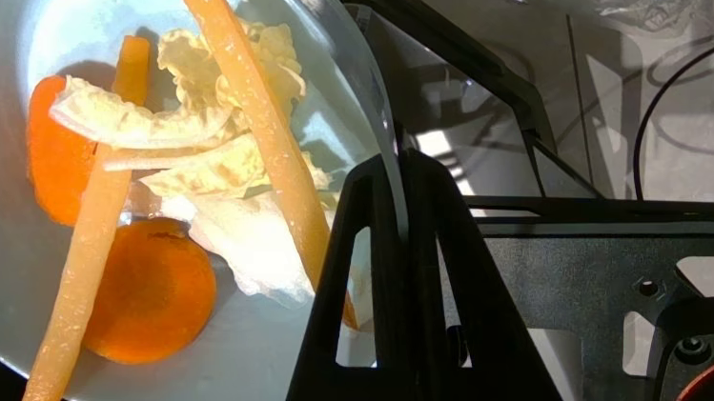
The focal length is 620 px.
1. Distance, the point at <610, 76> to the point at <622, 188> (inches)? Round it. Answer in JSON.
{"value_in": 6}
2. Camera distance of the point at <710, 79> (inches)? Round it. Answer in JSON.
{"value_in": 27}
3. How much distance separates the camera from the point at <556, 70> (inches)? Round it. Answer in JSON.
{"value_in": 29}
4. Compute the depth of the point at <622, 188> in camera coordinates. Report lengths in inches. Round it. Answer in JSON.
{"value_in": 31}
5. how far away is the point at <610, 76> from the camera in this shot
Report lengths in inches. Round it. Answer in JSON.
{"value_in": 28}
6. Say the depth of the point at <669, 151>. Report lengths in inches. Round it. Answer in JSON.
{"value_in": 29}
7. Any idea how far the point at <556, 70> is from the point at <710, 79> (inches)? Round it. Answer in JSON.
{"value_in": 7}
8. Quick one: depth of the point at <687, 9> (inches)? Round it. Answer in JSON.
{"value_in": 26}
